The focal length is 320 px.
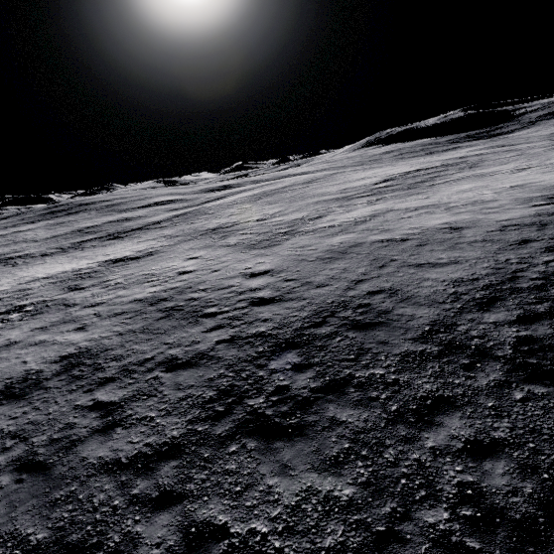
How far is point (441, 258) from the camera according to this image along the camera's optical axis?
12.1 meters

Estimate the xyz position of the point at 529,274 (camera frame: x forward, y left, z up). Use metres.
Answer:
(9.83, -7.48, 0.07)

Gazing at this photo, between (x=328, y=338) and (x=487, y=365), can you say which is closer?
(x=487, y=365)

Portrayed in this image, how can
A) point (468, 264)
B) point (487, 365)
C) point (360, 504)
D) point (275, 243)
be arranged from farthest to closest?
point (275, 243), point (468, 264), point (487, 365), point (360, 504)

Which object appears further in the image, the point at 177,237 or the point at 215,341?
the point at 177,237

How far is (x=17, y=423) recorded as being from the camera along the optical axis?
873 cm

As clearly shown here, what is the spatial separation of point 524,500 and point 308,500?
130 inches

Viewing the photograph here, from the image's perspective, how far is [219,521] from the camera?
5518 mm

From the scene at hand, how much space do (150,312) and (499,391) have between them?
41.6 feet

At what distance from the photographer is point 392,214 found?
61.9 feet

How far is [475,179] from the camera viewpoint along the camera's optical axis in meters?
23.9

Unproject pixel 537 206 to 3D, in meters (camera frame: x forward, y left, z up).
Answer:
(14.84, -11.63, 3.18)

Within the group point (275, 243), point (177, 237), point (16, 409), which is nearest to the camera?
point (16, 409)

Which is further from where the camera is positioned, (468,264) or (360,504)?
(468,264)

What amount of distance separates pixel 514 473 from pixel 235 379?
6.02 metres

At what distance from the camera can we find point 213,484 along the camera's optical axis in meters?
6.14

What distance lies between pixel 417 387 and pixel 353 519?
3.08 metres

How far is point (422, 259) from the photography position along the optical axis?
12414 millimetres

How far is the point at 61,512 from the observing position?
6143 millimetres

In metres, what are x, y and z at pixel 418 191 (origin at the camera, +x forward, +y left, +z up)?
(23.92, -10.33, 6.32)

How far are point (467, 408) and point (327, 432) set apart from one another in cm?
280

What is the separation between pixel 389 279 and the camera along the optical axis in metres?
11.7

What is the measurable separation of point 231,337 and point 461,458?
6.94 metres
